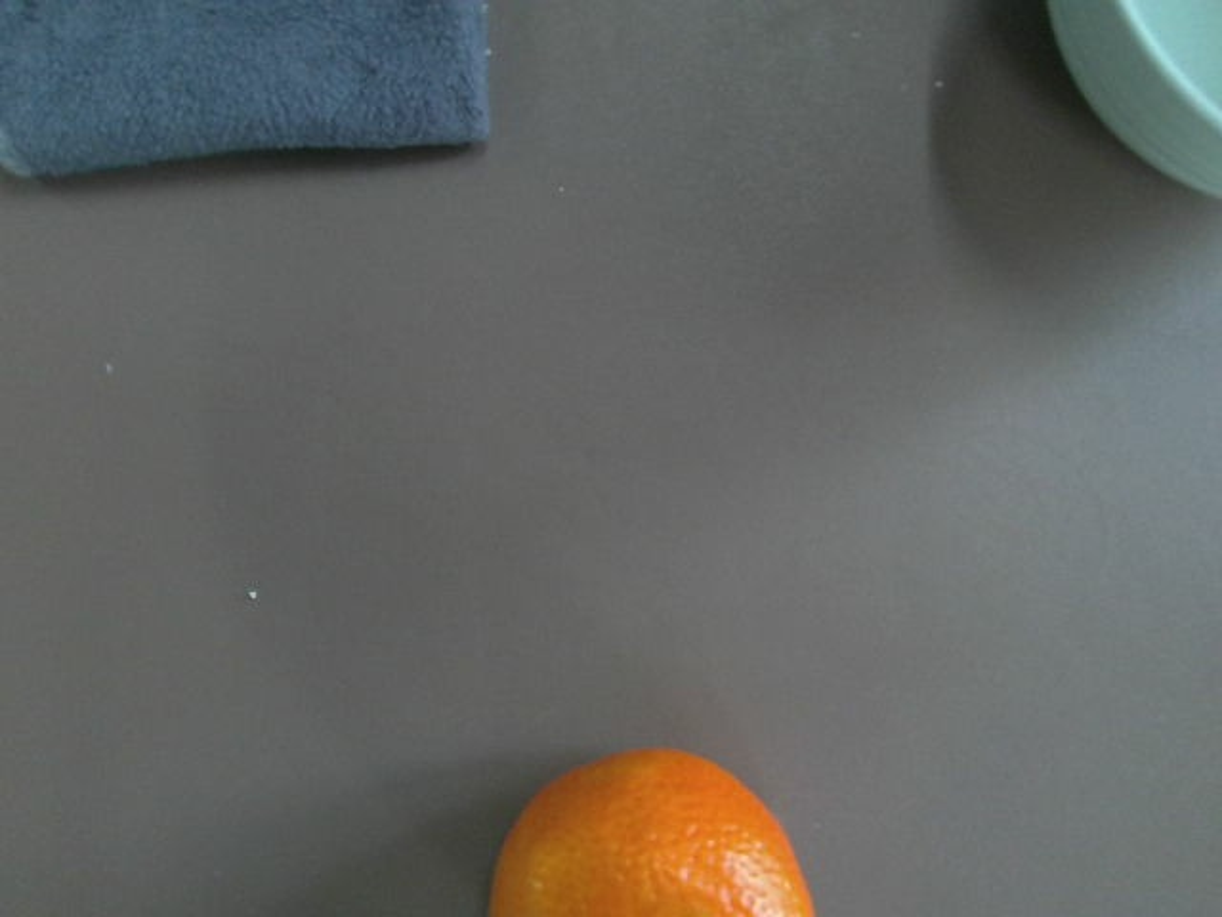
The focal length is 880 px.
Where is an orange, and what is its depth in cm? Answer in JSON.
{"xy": [655, 831], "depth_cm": 17.6}
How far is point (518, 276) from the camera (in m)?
0.23
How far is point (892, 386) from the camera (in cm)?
23.0
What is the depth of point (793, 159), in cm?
23.2
